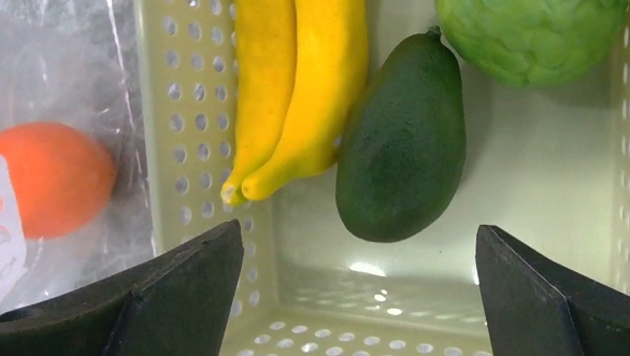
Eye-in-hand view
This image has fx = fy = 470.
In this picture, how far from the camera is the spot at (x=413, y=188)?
196 millimeters
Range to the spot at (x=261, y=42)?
243 millimeters
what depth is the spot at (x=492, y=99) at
224 millimeters
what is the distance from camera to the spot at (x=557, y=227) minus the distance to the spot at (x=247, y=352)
-35 millimeters
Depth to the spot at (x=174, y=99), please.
231 millimeters
